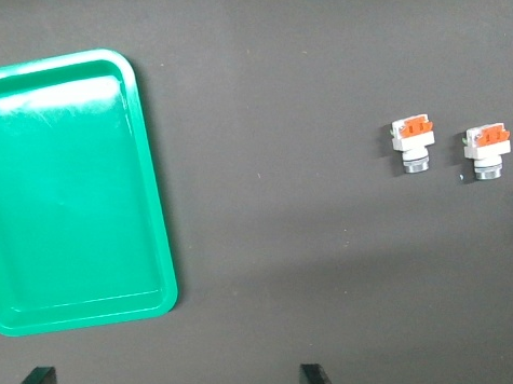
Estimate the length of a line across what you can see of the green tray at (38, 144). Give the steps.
Actual size ≈ 33.2 cm
Edges: (20, 65), (72, 328)
Size in the image = sqrt((72 - 20)^2 + (328 - 65)^2) = 268 px
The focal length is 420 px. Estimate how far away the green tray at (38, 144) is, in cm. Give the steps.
Distance = focal length * actual size / size in the image = 420 * 33.2 / 268 = 52.0 cm
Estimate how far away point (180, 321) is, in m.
0.580
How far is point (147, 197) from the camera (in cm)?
50.6
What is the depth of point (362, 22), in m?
0.475
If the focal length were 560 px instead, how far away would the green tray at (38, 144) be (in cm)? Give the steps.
Distance = focal length * actual size / size in the image = 560 * 33.2 / 268 = 69.4 cm
